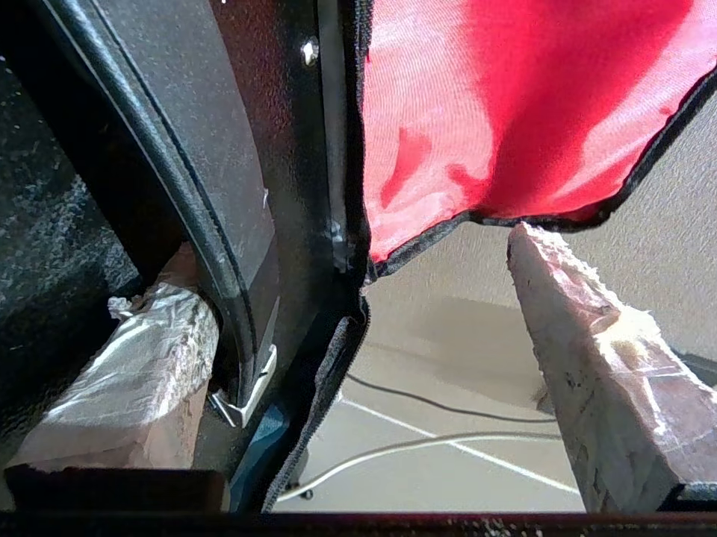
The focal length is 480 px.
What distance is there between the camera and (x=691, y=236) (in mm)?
310

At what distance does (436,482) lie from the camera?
71.4 cm

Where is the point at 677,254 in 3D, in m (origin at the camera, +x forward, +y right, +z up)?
(0.324, 0.205, 0.009)

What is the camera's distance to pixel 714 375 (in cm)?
38.7

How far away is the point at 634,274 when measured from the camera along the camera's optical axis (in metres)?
0.351

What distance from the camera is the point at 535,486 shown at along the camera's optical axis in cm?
69.9

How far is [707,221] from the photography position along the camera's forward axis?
0.298m

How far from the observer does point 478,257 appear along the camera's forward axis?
0.416 metres

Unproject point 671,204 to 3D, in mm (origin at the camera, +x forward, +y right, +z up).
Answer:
(301, 187, 38)

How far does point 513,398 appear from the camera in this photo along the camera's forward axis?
0.562 meters

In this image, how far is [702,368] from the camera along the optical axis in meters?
0.388

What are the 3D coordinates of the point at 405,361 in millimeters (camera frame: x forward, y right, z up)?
(612, 56, -118)
